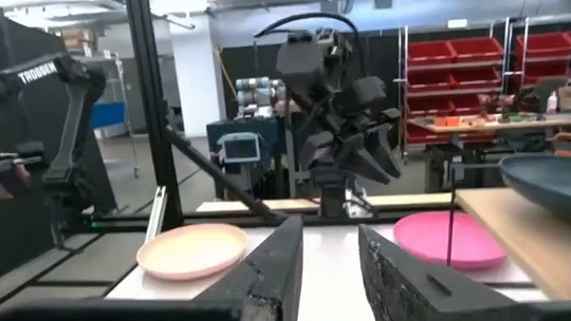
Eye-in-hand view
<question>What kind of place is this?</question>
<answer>A robotics lab or workshop</answer>
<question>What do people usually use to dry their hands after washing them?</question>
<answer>A towel</answer>
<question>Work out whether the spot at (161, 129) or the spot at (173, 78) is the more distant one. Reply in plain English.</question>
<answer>In terms of distance to the camera, between the spot at (161, 129) and the spot at (173, 78) the larger belongs to the spot at (173, 78).</answer>
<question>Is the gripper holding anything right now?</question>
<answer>No, its fingers are open with nothing between them.</answer>
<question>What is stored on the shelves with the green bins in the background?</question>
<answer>The bins on the shelves are red, not green, and their contents aren't clear.</answer>
